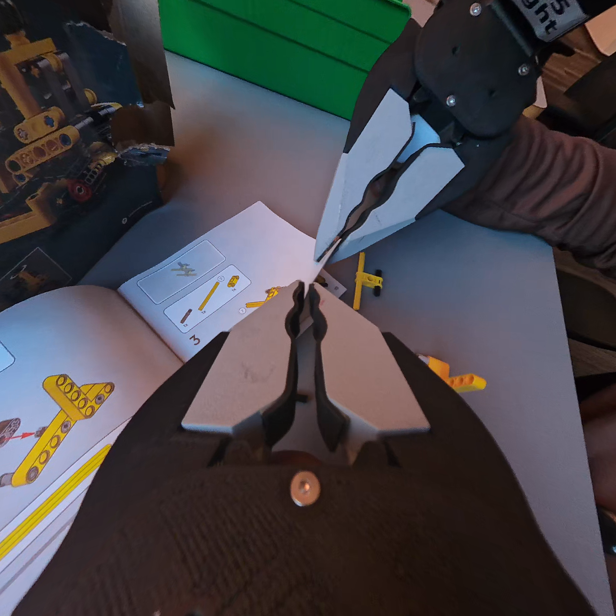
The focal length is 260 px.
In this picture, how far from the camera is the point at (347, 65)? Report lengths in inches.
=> Roughly 10.2 inches.
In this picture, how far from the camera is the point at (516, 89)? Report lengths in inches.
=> Roughly 5.6 inches.
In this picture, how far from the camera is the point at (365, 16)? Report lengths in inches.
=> Roughly 8.9 inches.
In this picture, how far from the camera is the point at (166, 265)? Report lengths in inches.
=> Roughly 7.0 inches.
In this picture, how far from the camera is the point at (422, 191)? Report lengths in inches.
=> Roughly 6.2 inches.
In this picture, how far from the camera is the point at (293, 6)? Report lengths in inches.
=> Roughly 9.0 inches.
